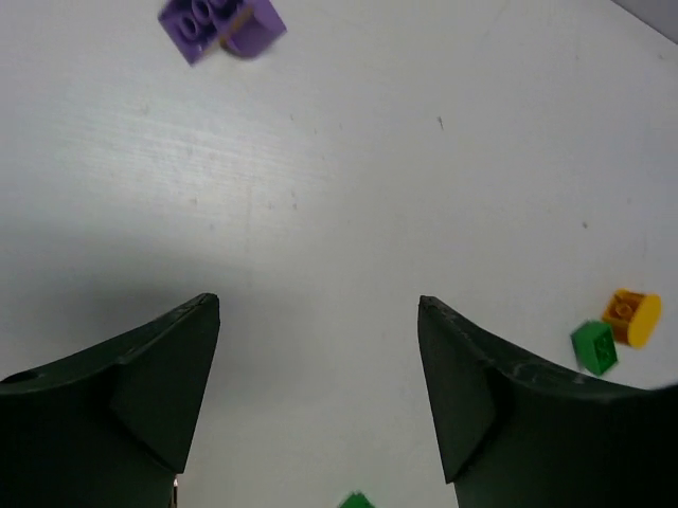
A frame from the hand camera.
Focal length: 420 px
Looking from the camera, should the label 'the green lego at pixel column 594, row 338 is on the right of the purple lego at pixel column 246, row 25' be rejected?
No

If both were the same real size, which would look smaller in the photo: the purple lego at pixel column 246, row 25 or the green lego at pixel column 594, row 338?
The green lego

Where should a robot be, left or right of the green lego at pixel column 594, row 338, to pull it away from the side edge of the picture it's nearest?
Left

In a re-render with exponential distance fog, which would show stronger contrast, the green lego at pixel column 594, row 338 or the purple lego at pixel column 246, row 25?
The purple lego

